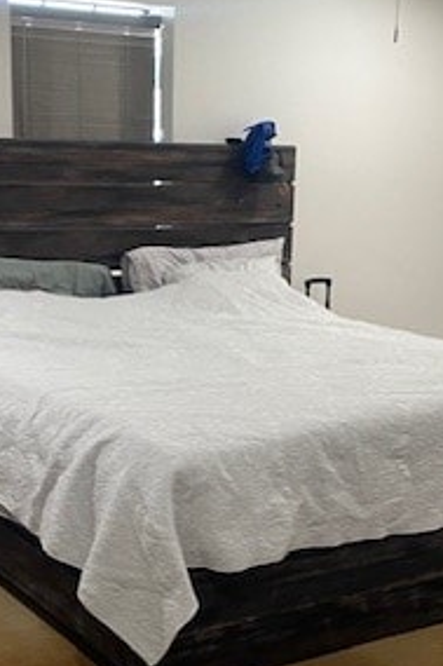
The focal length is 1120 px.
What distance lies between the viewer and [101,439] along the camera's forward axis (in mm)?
3129

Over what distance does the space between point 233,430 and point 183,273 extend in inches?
74.6

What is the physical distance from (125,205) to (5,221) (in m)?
0.55

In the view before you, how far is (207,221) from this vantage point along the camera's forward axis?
5.30m

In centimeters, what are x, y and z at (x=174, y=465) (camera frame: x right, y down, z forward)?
(-12, 35, 294)

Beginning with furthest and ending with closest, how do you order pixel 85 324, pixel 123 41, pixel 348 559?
pixel 123 41 > pixel 85 324 > pixel 348 559

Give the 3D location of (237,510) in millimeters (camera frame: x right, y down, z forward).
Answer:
(44, 483, 3021)

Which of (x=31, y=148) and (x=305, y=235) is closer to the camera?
(x=31, y=148)

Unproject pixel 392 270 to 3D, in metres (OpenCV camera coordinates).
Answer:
(0.92, -0.33, 6.05)

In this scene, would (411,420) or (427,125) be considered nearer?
(411,420)

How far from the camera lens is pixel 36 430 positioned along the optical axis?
340 centimetres

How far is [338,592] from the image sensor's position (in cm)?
334

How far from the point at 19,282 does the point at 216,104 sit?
1363 millimetres

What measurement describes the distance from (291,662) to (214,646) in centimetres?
30

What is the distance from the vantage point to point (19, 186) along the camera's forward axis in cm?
482

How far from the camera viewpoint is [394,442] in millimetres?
3371

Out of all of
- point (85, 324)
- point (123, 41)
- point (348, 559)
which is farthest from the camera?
point (123, 41)

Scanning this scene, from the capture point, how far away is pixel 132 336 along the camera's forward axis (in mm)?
4288

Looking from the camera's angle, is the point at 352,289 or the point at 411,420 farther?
the point at 352,289

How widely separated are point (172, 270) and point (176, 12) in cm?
117

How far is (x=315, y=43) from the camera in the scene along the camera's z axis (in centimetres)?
560

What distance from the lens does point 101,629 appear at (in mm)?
3175

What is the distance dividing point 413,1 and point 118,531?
153 inches
